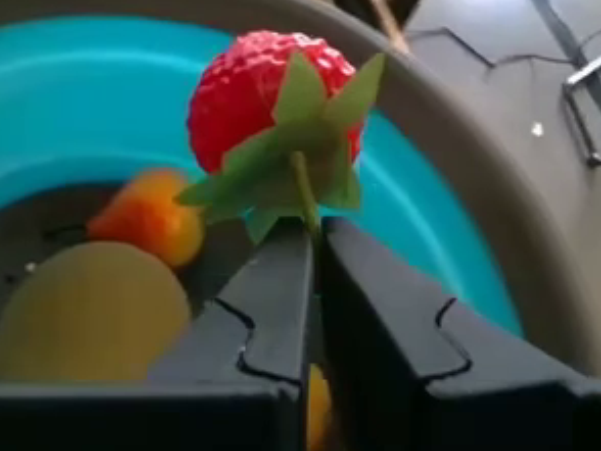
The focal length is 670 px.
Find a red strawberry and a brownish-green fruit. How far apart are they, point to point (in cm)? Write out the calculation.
Red strawberry: at (234, 96), depth ≈ 11.8 cm
Brownish-green fruit: at (97, 313), depth ≈ 15.0 cm
Gap across the image ≈ 5.7 cm
Depth gap = 15.0 - 11.8 = 3.2 cm
Straight-line distance = √(gap across the image² + depth gap²) = √(5.7² + 3.2²) = 6.5 cm
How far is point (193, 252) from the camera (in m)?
0.189
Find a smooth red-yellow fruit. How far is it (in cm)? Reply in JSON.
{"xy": [144, 219], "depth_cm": 18.1}
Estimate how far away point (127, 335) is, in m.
0.151
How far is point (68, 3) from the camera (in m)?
0.167
